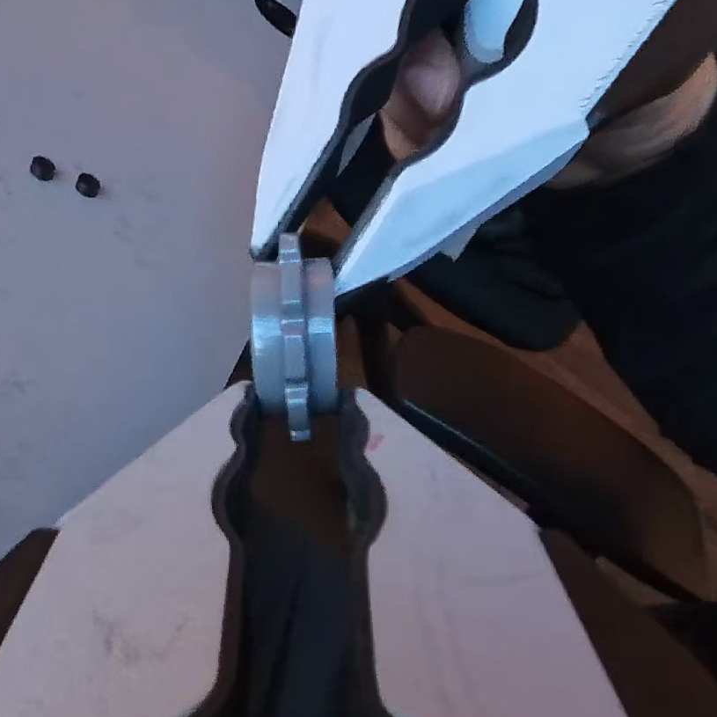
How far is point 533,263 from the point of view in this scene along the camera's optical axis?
0.97 m

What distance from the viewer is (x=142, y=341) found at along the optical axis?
21.8 cm

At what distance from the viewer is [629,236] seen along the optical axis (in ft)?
1.02

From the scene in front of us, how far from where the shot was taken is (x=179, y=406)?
0.21 meters

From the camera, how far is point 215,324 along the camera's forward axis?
243 millimetres

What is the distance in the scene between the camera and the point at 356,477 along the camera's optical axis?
10.5 cm

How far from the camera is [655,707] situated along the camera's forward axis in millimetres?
70

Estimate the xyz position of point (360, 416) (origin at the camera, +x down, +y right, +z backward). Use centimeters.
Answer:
(1.1, 0.0, -12.1)

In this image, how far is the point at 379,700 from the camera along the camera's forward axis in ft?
0.22

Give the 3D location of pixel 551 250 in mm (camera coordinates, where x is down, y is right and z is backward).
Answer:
(-46, 85, -338)

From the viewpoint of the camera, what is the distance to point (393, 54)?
0.15 metres
